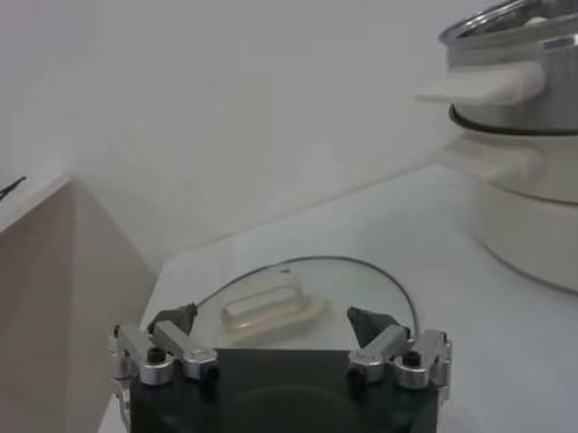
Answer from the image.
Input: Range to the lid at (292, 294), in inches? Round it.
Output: 15 inches
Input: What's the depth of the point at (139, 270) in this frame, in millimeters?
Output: 697 millimeters
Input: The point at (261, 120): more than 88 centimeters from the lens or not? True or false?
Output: false
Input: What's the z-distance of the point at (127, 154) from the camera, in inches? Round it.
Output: 24 inches
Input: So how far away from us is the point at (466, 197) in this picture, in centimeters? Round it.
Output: 54 centimeters
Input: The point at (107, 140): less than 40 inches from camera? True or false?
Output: true
